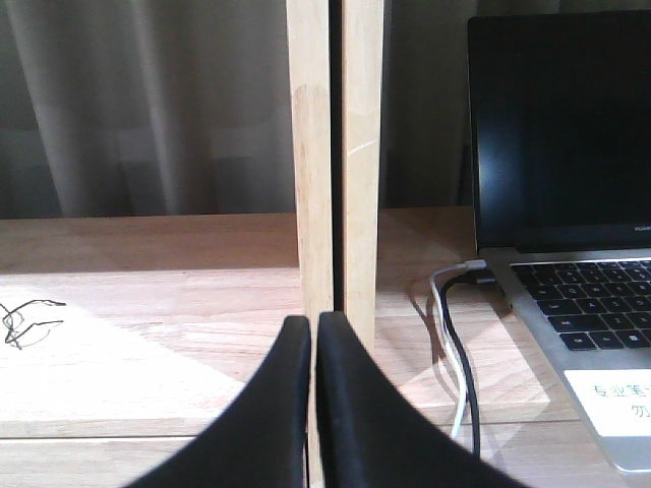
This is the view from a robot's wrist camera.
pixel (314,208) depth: 0.252m
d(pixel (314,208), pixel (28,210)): 0.588m
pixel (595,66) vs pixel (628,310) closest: pixel (628,310)
